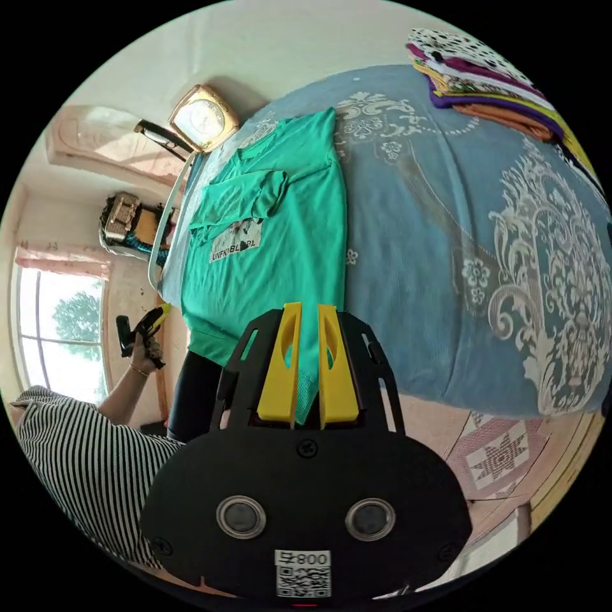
Question: i need the depth for the spot at (386, 285)
Answer in mm. Leave out the unit.
Answer: 220

Question: Ranking the spot at (262, 409) and the spot at (265, 301) by distance from the camera, which comes out farther?
Answer: spot at (265, 301)

Question: Straight-line distance, the spot at (163, 217) to the spot at (304, 197) in mm? Leave out the unit.
Answer: 897

Question: Distance of the spot at (289, 443) relative to the spot at (248, 174) in mm? Leave out the unit.
Answer: 579

Question: Under 200mm from the camera, the spot at (248, 174)?
Answer: no

